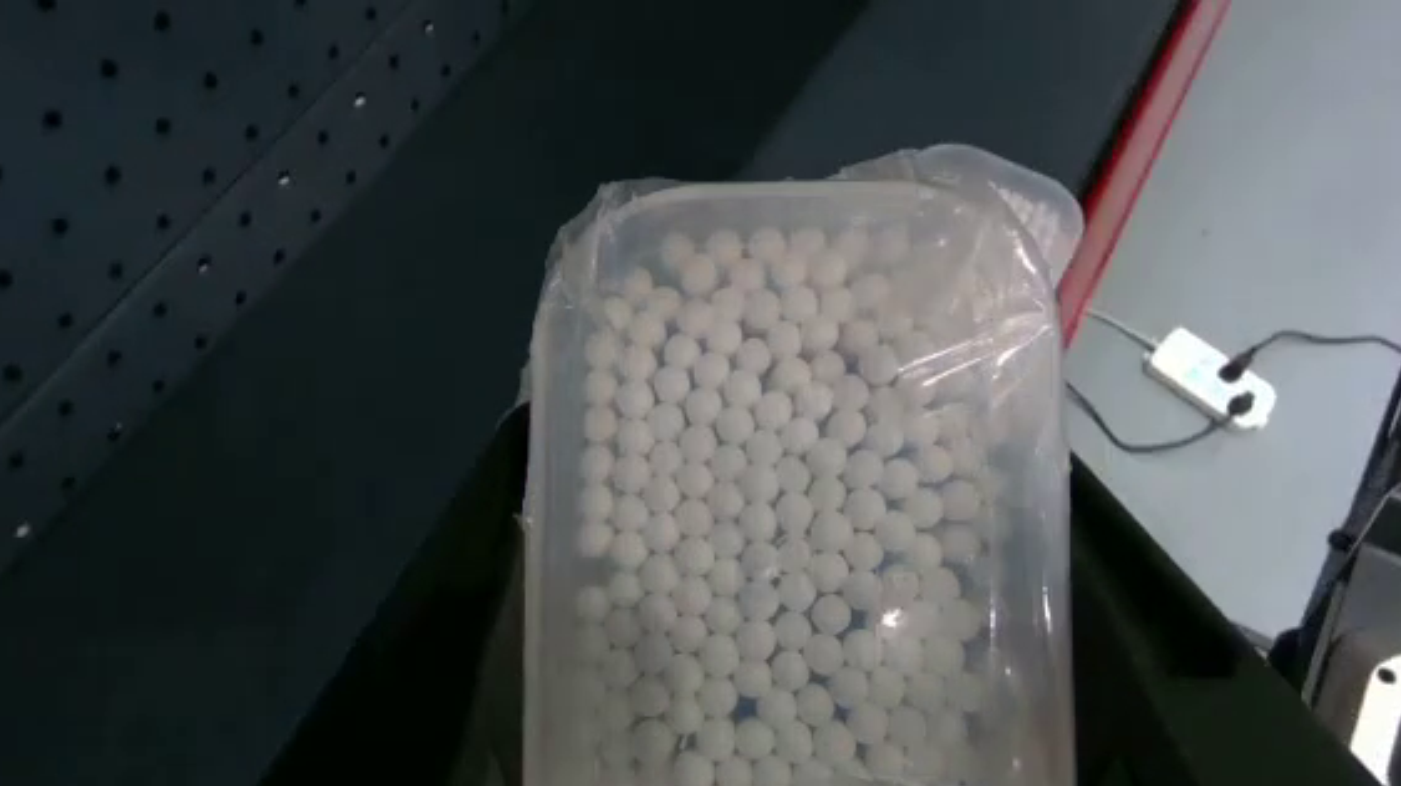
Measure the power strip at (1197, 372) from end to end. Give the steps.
Actual span ≈ 18.7 cm
Endpoints: (1159, 348), (1268, 417)
Span in pixels = √((1268 − 1159)² + (417 − 348)²) = 129 px
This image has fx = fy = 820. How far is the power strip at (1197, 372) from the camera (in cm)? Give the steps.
Depth = focal length × actual span ÷ span in pixels = 820 × 18.7 ÷ 129 = 118.9 cm
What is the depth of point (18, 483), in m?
0.311
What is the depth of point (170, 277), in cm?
32.4
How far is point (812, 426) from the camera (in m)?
0.106
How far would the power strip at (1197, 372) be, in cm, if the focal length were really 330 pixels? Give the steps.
Depth = focal length × actual span ÷ span in pixels = 330 × 18.7 ÷ 129 = 47.8 cm
